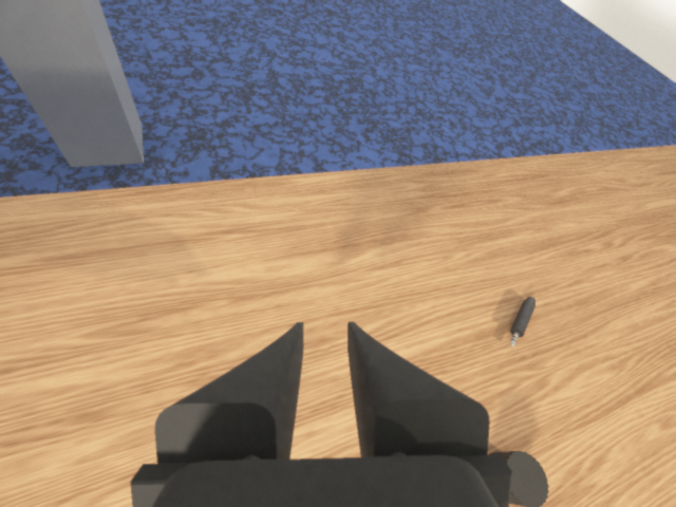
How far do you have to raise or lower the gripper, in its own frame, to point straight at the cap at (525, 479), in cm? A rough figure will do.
Down 8 centimetres.
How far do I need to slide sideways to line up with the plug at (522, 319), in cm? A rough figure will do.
Right 16 centimetres.
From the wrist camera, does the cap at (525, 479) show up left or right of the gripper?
Right.
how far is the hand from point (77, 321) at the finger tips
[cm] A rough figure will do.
16 centimetres.
